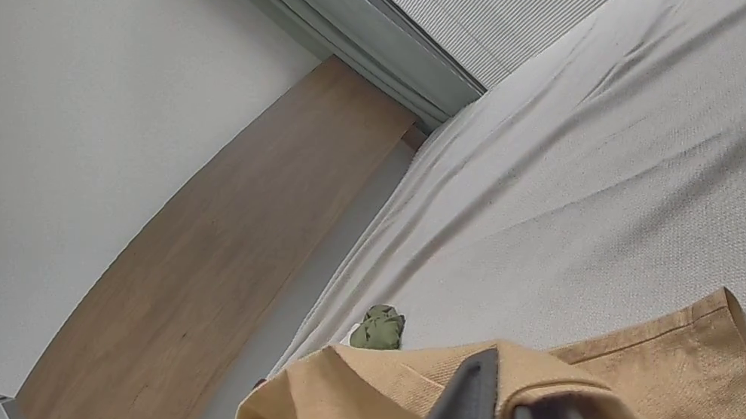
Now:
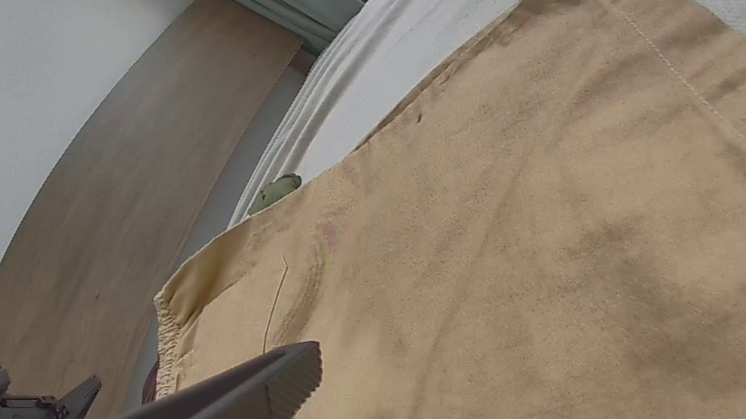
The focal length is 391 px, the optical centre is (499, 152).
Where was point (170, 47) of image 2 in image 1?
[290, 108]
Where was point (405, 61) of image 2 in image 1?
[528, 266]
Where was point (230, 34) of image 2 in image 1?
[347, 103]
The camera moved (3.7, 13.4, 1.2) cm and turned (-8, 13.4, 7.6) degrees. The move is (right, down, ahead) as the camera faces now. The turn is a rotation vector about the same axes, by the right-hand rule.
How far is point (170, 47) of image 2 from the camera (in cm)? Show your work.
In image 1: (290, 108)
Lens distortion: too large to triangulate
Depth by eye ≈ 92.2 cm
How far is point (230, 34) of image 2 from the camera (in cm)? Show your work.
In image 1: (347, 103)
Lens distortion: too large to triangulate
Depth by eye ≈ 107.0 cm
